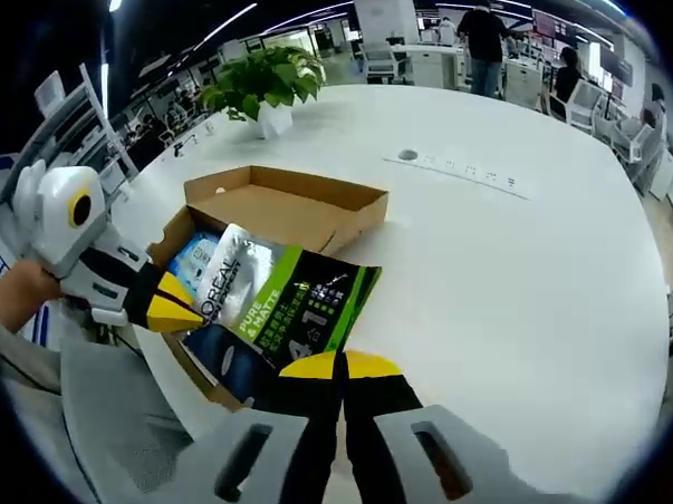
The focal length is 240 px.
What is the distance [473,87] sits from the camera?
176.3 cm

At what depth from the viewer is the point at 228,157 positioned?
654 millimetres

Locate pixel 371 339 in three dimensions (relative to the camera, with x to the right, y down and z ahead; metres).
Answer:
(0.037, 0.094, 0.238)

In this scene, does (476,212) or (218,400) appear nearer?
(218,400)

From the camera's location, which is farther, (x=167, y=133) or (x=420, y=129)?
(x=167, y=133)

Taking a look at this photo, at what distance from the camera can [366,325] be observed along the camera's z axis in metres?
0.249

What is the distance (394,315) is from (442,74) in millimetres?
3093

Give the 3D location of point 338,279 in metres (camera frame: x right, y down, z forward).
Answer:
(0.001, 0.017, 0.147)

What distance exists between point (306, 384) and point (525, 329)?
0.833 feet

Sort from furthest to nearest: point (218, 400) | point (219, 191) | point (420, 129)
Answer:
point (420, 129), point (219, 191), point (218, 400)

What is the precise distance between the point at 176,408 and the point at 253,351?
23.7 centimetres

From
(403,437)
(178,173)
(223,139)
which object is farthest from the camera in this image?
(223,139)

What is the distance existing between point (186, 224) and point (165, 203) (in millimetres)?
395

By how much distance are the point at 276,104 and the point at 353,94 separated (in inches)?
16.55

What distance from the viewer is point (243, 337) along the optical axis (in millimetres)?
149

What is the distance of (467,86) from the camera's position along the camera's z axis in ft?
6.255

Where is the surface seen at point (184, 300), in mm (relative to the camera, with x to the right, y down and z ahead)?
(-125, 40, 161)

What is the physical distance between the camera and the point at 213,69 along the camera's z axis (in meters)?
4.190

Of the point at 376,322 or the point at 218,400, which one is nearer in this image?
the point at 218,400

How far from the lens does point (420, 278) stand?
267 millimetres

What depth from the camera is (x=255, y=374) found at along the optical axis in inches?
5.31

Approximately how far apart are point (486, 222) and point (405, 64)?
3.274m

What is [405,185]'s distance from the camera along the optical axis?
14.72 inches
